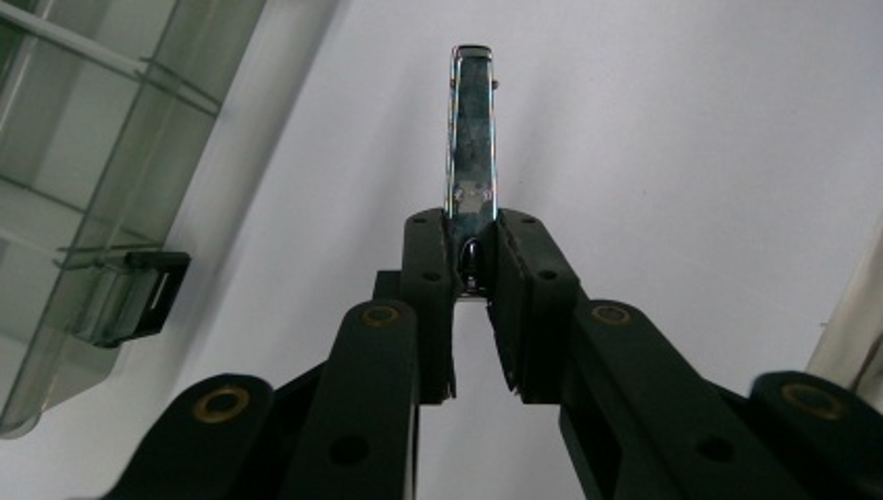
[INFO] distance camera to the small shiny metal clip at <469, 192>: 4 in
